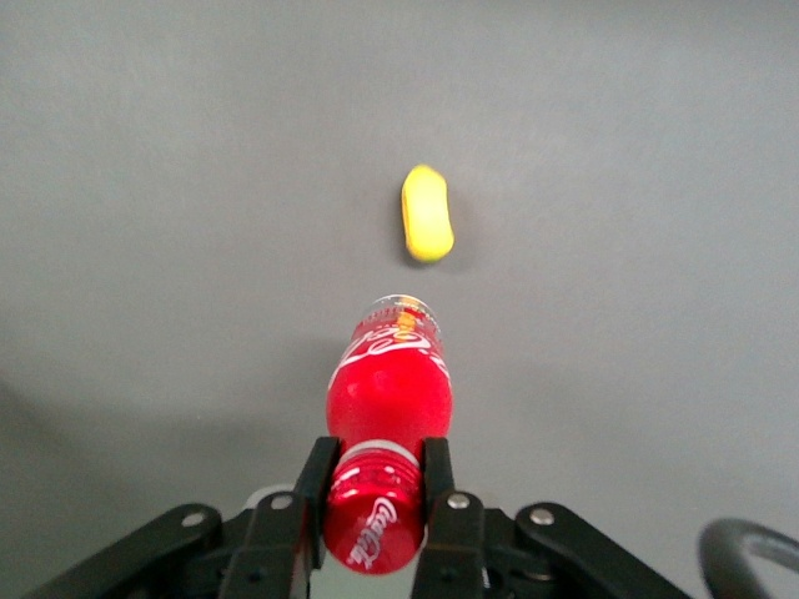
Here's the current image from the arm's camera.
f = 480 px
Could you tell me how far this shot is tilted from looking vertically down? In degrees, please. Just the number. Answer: 5
